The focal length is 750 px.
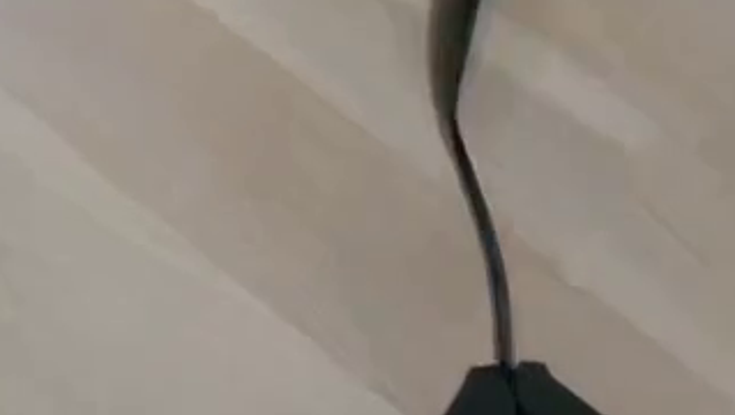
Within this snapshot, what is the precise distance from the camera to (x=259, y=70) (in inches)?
7.55

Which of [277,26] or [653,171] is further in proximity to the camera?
[277,26]

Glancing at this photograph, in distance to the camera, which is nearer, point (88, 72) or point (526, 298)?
point (526, 298)

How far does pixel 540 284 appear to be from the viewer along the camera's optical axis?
16.8 centimetres

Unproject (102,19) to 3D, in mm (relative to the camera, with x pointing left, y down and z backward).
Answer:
(66, -47, -201)

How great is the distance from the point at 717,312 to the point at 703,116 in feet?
0.156

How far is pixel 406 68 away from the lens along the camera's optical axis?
0.188m

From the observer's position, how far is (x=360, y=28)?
0.192m

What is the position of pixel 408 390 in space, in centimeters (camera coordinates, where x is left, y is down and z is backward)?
(-0.9, 4.1, -16.4)

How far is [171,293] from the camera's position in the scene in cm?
17.7

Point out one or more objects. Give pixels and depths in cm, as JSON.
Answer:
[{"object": "dark spoon", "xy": [452, 42], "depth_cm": 18.8}]

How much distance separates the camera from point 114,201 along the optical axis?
18.5cm

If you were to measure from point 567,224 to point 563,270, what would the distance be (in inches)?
0.44

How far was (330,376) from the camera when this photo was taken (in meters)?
0.167

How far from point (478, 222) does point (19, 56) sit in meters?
0.122

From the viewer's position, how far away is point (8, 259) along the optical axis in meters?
0.184

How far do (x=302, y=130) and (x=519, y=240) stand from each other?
5.9 cm
